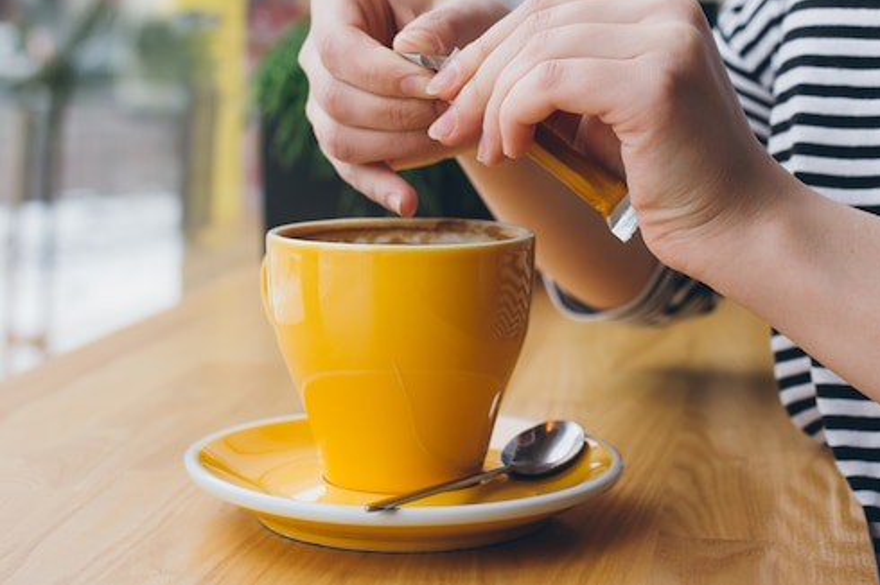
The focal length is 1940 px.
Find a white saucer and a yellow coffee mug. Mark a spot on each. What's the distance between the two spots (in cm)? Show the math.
White saucer: at (417, 526), depth ≈ 65.0 cm
Yellow coffee mug: at (399, 338), depth ≈ 67.5 cm
Offset across the image ≈ 6.2 cm
Depth offset = 67.5 − 65.0 = 2.5 cm
Total distance = √(offset across the image² + depth offset²) = √(6.2² + 2.5²) = 6.7 cm
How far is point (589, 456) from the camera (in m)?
0.73
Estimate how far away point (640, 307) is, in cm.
98.9
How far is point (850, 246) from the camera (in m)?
0.69
